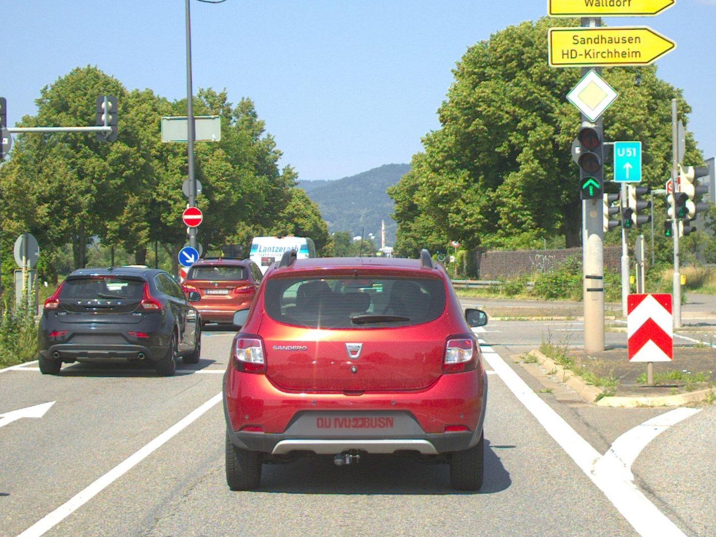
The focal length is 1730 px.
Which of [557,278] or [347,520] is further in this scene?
[557,278]

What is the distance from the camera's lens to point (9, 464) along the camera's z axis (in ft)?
42.8

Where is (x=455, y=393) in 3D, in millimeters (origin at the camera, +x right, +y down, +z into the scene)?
(599, 767, 10662)

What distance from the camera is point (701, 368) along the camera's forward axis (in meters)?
22.9

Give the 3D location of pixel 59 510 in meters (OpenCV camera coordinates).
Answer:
(-1.84, 1.48, 10.68)

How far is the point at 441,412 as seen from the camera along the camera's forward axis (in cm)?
1062

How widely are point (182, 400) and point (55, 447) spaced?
478cm

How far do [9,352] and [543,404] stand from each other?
28.7 feet

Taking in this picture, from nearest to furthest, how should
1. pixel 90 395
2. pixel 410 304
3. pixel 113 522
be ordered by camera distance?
pixel 113 522
pixel 410 304
pixel 90 395

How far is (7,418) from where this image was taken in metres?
16.5

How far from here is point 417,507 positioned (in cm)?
1076

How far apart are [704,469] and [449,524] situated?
3.32 meters

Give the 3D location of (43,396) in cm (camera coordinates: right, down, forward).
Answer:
(-345, 140, 1907)

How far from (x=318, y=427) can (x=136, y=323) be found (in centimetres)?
1186

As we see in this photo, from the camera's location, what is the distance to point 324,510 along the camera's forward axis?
10742 millimetres

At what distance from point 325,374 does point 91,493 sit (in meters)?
1.87

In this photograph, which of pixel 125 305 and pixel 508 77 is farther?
pixel 508 77

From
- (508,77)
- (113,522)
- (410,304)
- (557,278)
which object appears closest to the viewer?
(113,522)

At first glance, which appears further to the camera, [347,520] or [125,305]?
[125,305]

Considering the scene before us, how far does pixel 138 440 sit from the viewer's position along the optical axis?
579 inches

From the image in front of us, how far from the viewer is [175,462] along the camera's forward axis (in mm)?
12997

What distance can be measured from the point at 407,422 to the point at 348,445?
0.42 meters

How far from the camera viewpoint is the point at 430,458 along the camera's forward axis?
34.9ft
